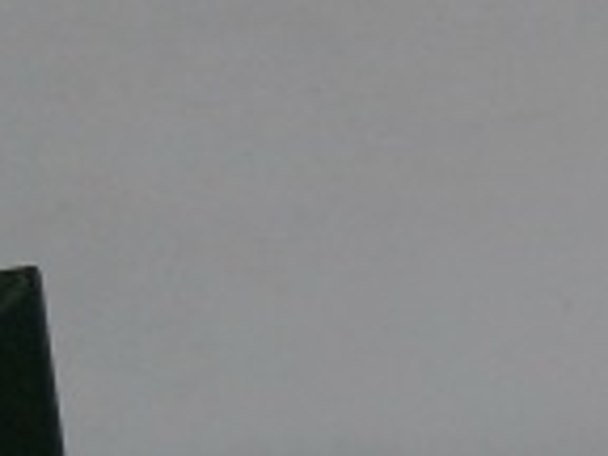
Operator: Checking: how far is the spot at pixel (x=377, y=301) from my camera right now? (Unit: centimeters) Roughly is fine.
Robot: 24 centimeters.
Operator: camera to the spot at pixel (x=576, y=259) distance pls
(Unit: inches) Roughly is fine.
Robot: 10 inches.
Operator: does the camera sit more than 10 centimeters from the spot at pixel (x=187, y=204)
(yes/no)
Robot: Yes.
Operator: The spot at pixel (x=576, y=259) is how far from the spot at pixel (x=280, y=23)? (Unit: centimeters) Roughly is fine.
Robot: 13 centimeters.
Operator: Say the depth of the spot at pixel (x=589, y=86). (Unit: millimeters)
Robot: 311 millimeters.
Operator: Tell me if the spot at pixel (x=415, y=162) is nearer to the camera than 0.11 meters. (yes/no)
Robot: No.
